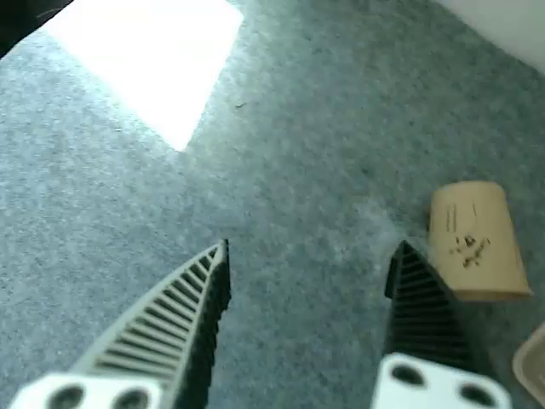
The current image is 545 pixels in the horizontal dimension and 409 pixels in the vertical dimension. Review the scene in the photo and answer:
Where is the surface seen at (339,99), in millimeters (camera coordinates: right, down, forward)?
(65, -90, 341)

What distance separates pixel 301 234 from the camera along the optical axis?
311 mm

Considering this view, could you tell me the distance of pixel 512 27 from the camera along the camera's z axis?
0.353 m

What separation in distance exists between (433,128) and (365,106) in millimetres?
62

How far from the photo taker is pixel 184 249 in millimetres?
310

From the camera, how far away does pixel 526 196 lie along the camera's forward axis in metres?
0.341

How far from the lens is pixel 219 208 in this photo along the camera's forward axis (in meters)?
0.316

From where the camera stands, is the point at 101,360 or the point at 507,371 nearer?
the point at 101,360

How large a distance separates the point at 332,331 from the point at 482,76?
26.0 cm

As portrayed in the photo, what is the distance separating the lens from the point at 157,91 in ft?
1.138

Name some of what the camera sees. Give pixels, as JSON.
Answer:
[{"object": "brown paper cup", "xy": [473, 243]}]

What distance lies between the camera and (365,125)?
339mm

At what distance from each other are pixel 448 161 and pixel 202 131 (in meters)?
0.215

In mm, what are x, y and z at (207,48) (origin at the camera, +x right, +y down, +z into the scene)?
(-53, -140, 356)

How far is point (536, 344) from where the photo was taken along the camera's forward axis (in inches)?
12.38

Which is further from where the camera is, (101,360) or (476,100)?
(476,100)

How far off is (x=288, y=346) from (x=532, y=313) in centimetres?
20.8
